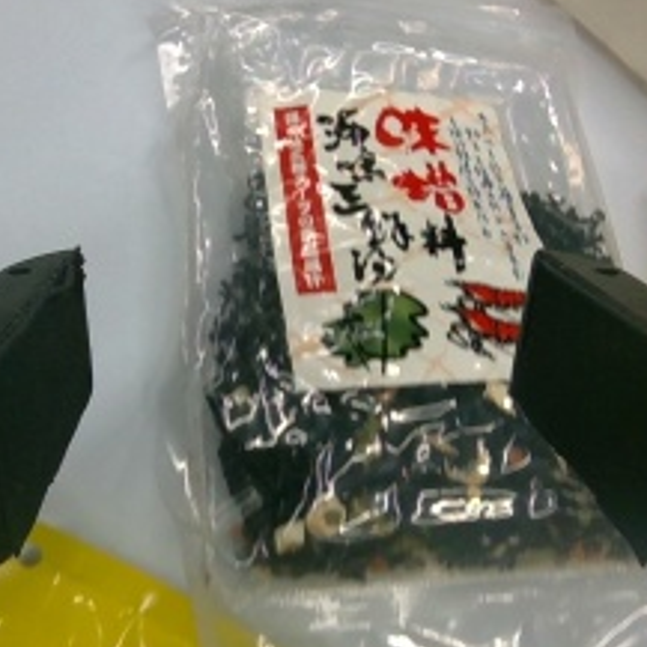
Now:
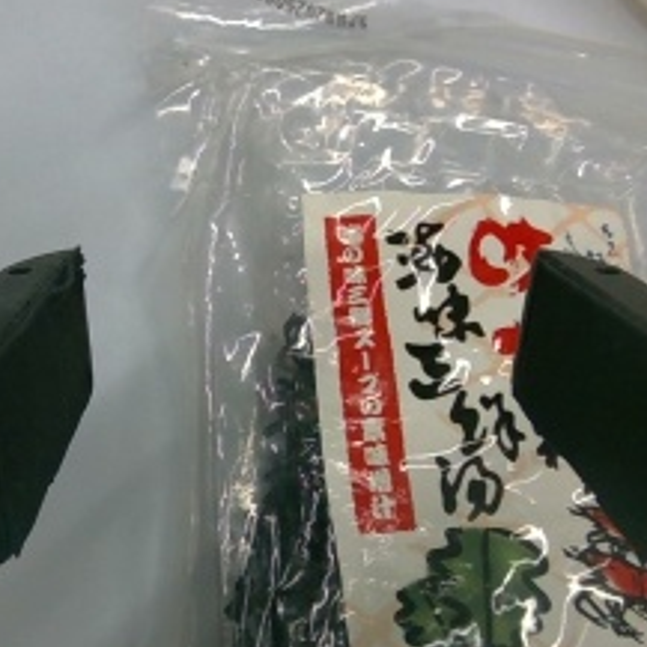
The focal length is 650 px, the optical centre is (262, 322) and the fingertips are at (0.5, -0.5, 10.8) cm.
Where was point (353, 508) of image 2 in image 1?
[293, 279]
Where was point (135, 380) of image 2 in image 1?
[146, 214]
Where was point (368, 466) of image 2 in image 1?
[304, 255]
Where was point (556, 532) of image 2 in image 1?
[434, 293]
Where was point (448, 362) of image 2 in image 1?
[360, 193]
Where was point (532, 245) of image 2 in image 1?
[423, 125]
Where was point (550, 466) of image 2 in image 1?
[431, 255]
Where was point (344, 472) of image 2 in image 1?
[288, 260]
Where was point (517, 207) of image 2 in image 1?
[412, 99]
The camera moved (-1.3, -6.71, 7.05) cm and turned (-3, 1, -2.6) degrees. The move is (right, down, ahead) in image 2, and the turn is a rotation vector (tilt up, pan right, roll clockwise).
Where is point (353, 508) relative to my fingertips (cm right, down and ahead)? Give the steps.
In image 1: (293, 279)
Lens distortion: small
With the camera's turn undone = (293, 279) rotated by (3, -1, 2.6) degrees = (284, 246)
Parallax in y = 246 - 508 = -262 px
Pixels from centre = 246 - 322 = -76 px
Depth = (focal length * move down - pixels from centre * move ahead) / parallax = (650 * (-6.71) - (-76) * 7.05) / (-262) = (-4361.5 - (-535.8)) / (-262) = -3825.7 / (-262) = 14.6 cm
Right of the camera = (x - centre x) * depth / focal length = (353 - 262) * 14.6 / 650 = 2.0 cm
Down from the camera = (y - centre y) * depth / focal length = (508 - 322) * 14.6 / 650 = 4.2 cm
Offset = (right, down, depth) - fingertips = (2.0, 4.2, 14.6) - (0.5, -0.5, 10.8) = (1.5, 4.7, 3.8) cm
Between the fingers? no
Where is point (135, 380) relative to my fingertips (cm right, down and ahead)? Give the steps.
In image 1: (146, 214)
Lens distortion: small
With the camera's turn undone = (146, 214) rotated by (3, -1, 2.6) degrees = (139, 173)
Parallax in y = 173 - 380 = -207 px
Pixels from centre = 173 - 322 = -149 px
Depth = (focal length * move down - pixels from centre * move ahead) / parallax = (650 * (-6.71) - (-149) * 7.05) / (-207) = (-4361.5 - (-1050.45)) / (-207) = -3311.05 / (-207) = 16.0 cm
Right of the camera = (x - centre x) * depth / focal length = (135 - 262) * 16.0 / 650 = -3.1 cm
Down from the camera = (y - centre y) * depth / focal length = (380 - 322) * 16.0 / 650 = 1.4 cm
Offset = (right, down, depth) - fingertips = (-3.1, 1.4, 16.0) - (0.5, -0.5, 10.8) = (-3.6, 1.9, 5.2) cm
Between the fingers? no
